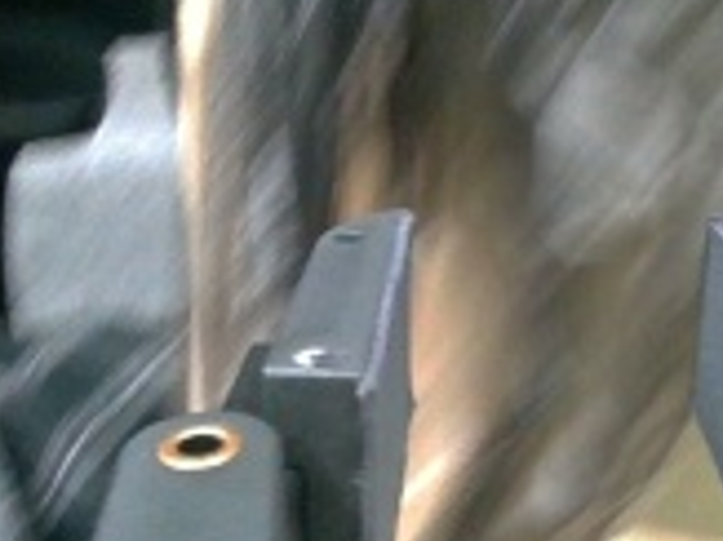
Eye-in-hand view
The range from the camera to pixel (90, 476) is 39.4cm.
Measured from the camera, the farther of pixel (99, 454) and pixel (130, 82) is pixel (130, 82).
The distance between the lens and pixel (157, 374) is 41.6cm.
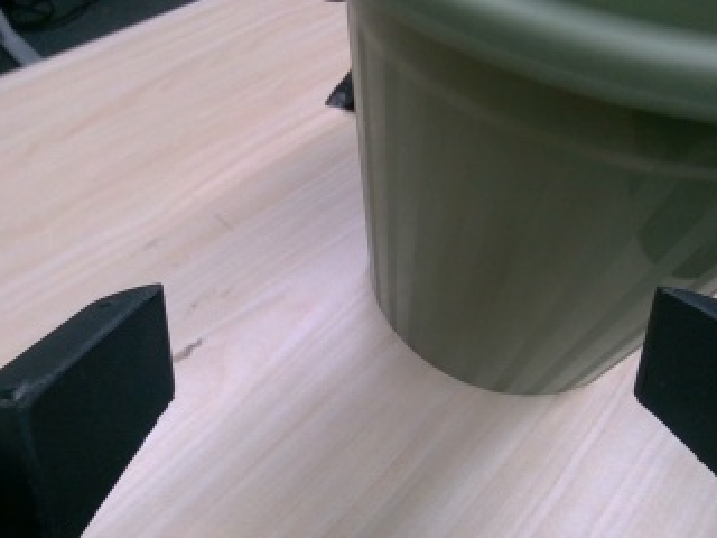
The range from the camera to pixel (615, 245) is 13.6cm.
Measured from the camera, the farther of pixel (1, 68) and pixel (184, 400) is pixel (1, 68).
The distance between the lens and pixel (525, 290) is 16.9cm.
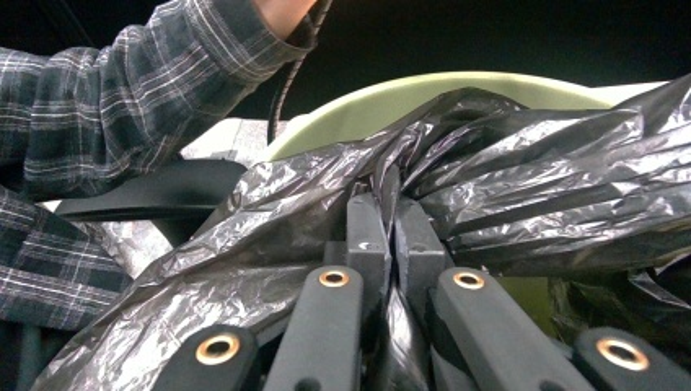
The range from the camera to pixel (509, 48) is 107.6cm.
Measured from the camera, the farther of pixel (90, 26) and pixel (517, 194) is pixel (90, 26).
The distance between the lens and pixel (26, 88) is 30.5cm.
